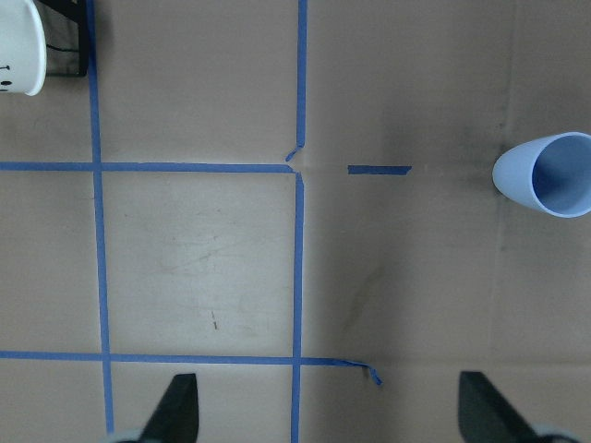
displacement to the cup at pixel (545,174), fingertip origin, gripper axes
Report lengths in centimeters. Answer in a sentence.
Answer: Head 26.7 centimeters to the right, 7.8 centimeters up and 33.0 centimeters forward.
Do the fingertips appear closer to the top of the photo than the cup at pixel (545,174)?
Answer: No.
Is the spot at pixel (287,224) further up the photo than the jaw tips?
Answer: Yes.
